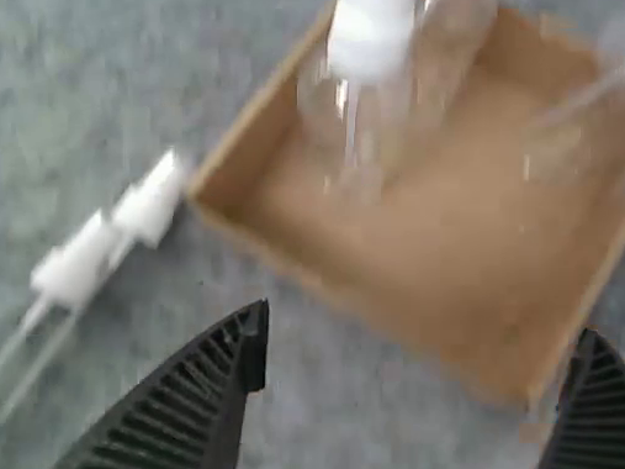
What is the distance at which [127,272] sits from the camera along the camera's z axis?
11.88 inches

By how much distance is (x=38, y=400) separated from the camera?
0.287 metres

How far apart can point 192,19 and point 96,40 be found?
0.061m

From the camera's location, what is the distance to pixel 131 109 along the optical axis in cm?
33.3

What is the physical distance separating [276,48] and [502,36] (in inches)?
5.39

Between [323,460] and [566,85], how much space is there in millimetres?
256

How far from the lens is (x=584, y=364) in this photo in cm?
10.6

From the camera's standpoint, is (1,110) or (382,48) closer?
(382,48)

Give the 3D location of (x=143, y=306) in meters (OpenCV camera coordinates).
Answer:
(-0.089, 0.038, 0.297)

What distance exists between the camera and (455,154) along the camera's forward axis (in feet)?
1.100

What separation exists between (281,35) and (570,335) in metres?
0.241

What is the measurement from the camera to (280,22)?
0.354 m

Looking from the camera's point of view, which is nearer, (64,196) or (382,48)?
(382,48)

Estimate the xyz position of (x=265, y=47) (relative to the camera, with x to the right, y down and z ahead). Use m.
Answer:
(-0.029, -0.117, 0.348)

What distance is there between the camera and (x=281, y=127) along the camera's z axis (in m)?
0.319

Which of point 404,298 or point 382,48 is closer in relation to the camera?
point 382,48

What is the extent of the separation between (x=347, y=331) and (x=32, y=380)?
16.2 centimetres

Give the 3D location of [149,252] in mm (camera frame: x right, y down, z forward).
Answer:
(-88, 10, 305)

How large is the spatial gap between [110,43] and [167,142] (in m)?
0.082

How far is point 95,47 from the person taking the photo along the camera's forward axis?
0.350 meters

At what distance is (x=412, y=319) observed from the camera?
0.307 meters
